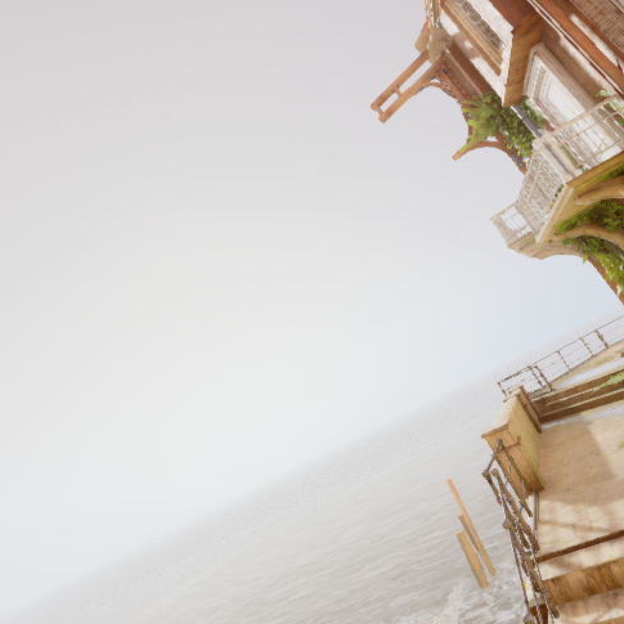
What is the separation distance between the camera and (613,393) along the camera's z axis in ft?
36.3

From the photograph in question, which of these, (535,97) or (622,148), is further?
(535,97)

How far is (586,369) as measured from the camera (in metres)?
15.7

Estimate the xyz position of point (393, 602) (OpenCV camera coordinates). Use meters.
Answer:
(5.53, 19.30, 28.56)

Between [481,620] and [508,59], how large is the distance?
81.5 ft

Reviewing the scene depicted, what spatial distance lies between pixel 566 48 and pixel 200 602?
72016 millimetres

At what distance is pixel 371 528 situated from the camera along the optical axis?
52.2m

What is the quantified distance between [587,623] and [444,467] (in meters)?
69.3

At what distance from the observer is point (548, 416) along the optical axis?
1273 cm

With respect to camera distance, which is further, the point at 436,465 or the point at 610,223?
the point at 436,465

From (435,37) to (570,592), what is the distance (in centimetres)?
1581

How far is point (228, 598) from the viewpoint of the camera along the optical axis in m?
53.8

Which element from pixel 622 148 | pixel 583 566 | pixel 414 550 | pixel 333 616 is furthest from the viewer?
pixel 414 550

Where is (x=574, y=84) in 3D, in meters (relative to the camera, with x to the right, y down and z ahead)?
(5.97, -5.18, 8.81)

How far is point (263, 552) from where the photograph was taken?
74762mm

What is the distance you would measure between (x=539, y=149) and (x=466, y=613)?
24.6 meters

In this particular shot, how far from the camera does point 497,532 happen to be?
31097 mm

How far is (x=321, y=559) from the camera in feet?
164

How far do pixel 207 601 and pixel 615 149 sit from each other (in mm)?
68389

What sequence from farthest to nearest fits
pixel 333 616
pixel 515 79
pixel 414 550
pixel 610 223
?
pixel 414 550 → pixel 333 616 → pixel 515 79 → pixel 610 223

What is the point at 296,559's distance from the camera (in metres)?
56.4

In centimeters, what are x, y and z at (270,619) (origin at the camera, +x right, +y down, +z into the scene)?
(-345, 2676, 3798)
